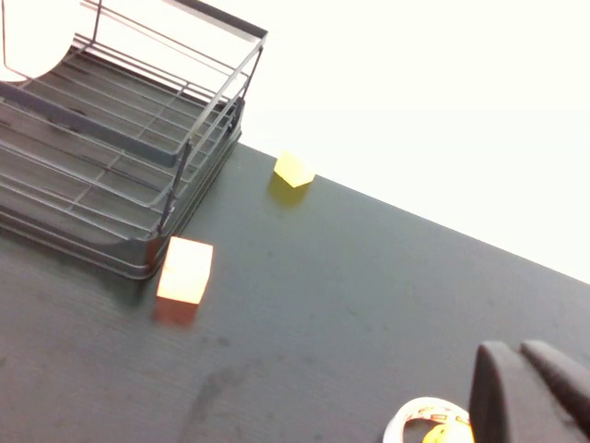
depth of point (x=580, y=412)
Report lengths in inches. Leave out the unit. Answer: 3.4
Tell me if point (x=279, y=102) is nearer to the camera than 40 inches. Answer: Yes.
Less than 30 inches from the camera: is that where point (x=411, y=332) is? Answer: Yes.
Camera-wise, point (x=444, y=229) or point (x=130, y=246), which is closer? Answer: point (x=130, y=246)
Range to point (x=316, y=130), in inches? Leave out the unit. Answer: 27.2
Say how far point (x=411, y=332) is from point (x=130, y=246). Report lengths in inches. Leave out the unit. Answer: 11.0
